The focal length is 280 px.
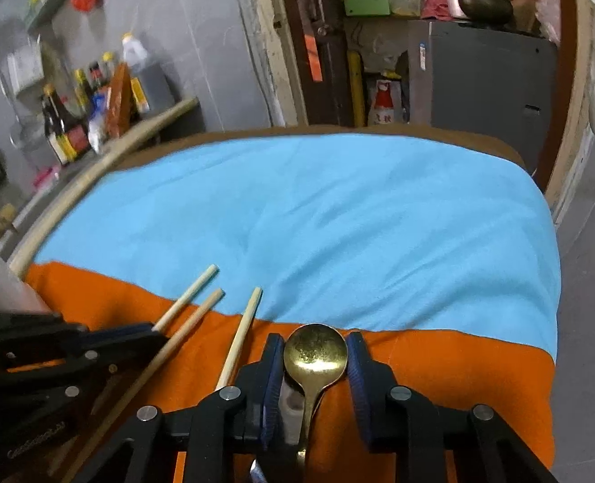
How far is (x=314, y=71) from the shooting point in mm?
1178

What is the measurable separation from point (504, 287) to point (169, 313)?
0.187 meters

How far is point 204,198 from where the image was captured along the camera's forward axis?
0.204m

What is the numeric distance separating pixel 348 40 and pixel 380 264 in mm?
1709

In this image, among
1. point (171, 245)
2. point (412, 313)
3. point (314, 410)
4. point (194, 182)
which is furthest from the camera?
point (194, 182)

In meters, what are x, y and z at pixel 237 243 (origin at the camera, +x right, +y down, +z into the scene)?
(-0.038, 0.001, 0.173)

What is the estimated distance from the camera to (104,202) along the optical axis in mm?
249

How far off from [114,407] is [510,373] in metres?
0.209

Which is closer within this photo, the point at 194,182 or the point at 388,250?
the point at 388,250

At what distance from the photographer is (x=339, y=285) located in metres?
0.140

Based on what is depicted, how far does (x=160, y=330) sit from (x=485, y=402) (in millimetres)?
173

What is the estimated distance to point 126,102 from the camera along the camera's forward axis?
532mm

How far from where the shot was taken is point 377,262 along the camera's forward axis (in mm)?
141

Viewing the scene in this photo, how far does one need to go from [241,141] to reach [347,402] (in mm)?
218

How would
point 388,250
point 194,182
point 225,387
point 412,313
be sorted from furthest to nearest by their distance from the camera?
point 194,182, point 388,250, point 412,313, point 225,387

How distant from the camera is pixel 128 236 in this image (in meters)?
0.204

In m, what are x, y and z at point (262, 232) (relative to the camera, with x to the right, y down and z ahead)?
(-0.022, -0.006, 0.173)

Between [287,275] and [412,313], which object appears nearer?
[412,313]

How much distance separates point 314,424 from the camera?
98mm

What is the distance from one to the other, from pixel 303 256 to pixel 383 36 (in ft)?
5.792

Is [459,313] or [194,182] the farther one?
[194,182]

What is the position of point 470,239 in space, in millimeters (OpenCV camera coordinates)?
(96, -3, 134)

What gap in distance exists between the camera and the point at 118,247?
0.654 ft
